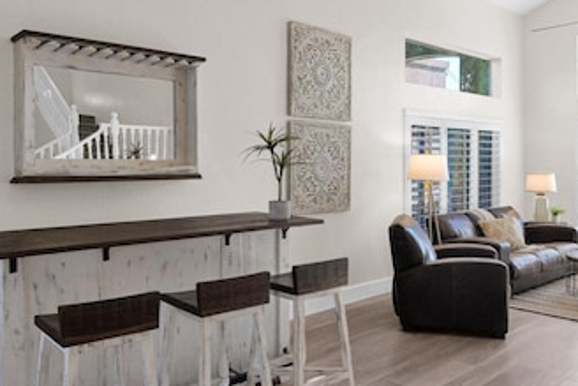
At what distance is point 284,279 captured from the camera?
3.02 m

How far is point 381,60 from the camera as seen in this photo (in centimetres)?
565

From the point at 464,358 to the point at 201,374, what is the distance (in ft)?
7.26

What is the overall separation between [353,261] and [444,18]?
3212mm

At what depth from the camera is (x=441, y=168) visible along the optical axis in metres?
5.57

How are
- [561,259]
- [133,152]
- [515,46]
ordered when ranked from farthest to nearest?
[515,46]
[561,259]
[133,152]

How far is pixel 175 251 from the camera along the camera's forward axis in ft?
9.83

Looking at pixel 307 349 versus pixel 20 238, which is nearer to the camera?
pixel 20 238

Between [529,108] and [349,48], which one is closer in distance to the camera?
[349,48]

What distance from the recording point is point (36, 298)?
249 centimetres

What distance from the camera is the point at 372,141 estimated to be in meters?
5.59

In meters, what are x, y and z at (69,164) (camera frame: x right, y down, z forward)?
(-1.35, -0.18, 3.28)

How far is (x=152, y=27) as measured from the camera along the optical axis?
3735mm

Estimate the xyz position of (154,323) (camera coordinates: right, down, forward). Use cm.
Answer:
(-55, 53, 223)

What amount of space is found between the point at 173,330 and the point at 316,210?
7.41 ft

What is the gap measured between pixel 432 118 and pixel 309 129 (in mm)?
2136

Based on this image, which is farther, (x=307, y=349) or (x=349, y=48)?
(x=349, y=48)

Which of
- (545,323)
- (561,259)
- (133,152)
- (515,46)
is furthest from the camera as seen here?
(515,46)

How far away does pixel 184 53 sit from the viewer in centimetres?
391

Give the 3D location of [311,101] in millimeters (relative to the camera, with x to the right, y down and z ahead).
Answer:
(192, -832, 4883)

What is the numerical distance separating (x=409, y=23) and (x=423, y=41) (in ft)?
1.12

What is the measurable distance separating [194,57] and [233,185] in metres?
1.06

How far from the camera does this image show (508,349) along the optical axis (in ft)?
13.4
